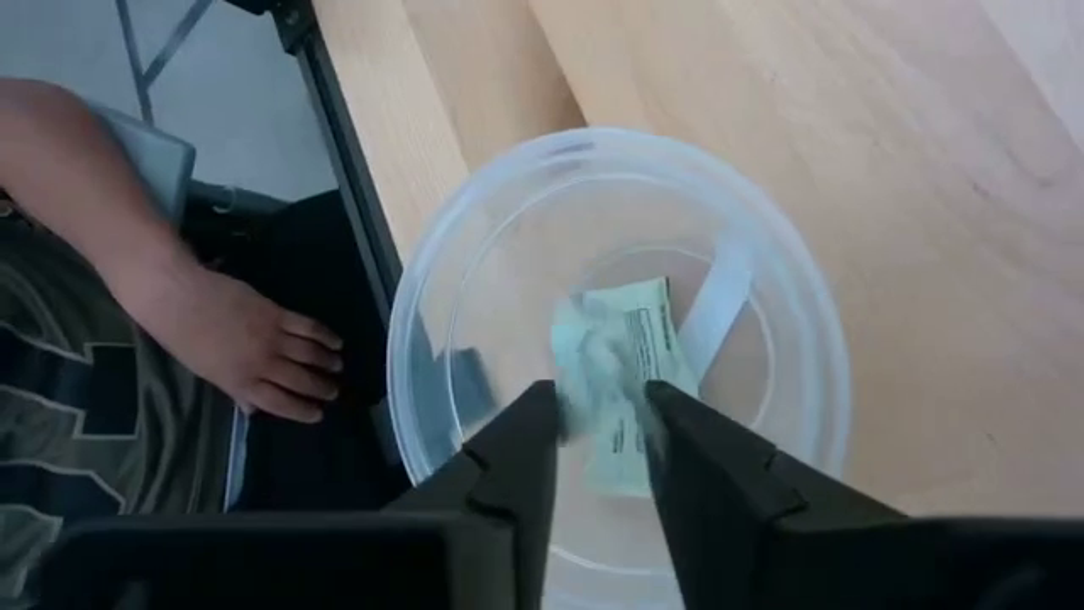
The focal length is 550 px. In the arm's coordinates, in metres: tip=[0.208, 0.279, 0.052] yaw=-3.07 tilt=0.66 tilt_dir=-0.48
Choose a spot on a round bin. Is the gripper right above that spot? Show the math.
Round bin: at (603, 209)
Spot straight below the gripper: (680, 371)
Error right in the picture ≈ -0.027 m
Error up in the picture ≈ 0.047 m
Picture right, in the arm's axes = (cos(yaw), sin(yaw)) = (cos(-3.07), sin(-3.07)) = (-0.997, -0.072)
Picture up, in the arm's axes = (-sin(yaw), cos(yaw)) = (0.072, -0.997)
Move = error right * picture right + error up * picture up = -0.027 * (-0.997, -0.072) + 0.047 * (0.072, -0.997) = (0.030, -0.045) m
Goal = tip + move = (0.208, 0.279) + (0.030, -0.045) = (0.238, 0.234) m
Distance to move = sqrt(0.030^2 + (-0.045)^2) = 0.054 m
Lined up (within 0.02 m)? 0.054 >= 0.02, so no
